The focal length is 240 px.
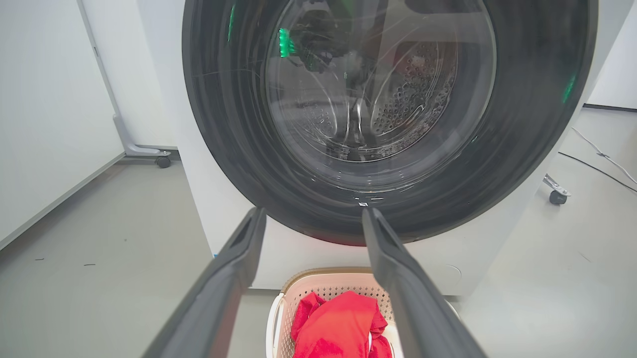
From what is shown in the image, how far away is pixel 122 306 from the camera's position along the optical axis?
47.6 centimetres

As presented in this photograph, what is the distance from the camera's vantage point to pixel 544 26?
0.825 feet

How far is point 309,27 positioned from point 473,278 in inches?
21.27

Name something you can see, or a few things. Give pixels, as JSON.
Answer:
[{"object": "glossy washing machine door", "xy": [224, 149]}]

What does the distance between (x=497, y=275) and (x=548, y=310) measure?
5.30 inches

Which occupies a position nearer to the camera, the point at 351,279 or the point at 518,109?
the point at 518,109

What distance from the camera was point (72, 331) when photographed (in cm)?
42.2

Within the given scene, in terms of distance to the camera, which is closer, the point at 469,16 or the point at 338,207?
the point at 469,16

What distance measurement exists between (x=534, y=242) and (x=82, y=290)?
4.222ft

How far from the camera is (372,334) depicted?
424mm

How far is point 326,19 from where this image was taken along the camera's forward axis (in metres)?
0.287

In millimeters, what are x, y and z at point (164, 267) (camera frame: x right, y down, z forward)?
(-362, 181, 559)

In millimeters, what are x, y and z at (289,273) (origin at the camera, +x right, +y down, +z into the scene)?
(-63, 176, 512)

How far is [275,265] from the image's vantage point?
50.0cm

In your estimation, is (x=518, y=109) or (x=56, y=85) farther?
(x=56, y=85)

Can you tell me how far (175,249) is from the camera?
605 millimetres

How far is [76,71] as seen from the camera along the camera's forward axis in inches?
29.59

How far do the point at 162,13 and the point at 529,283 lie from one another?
0.997 metres
